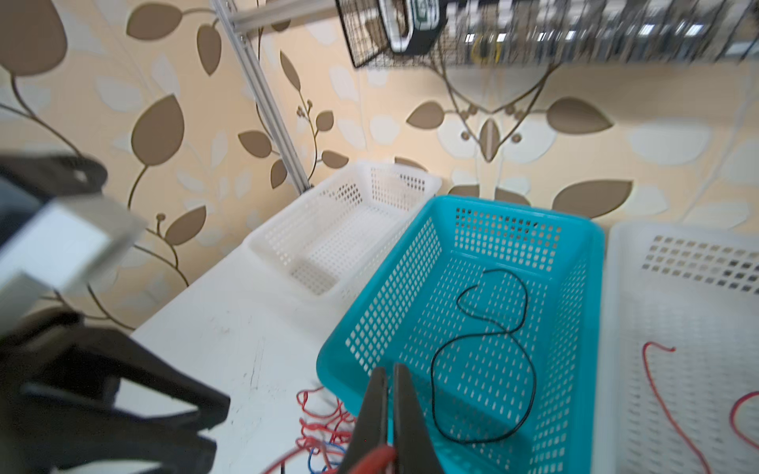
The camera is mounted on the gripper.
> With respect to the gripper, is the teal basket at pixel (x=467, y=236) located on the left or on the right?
Right
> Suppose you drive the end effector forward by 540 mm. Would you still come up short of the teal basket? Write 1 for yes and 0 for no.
0
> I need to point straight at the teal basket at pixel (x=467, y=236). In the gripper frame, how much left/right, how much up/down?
150 mm to the right, 140 mm down
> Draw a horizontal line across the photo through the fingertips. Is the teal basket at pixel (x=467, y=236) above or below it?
Above
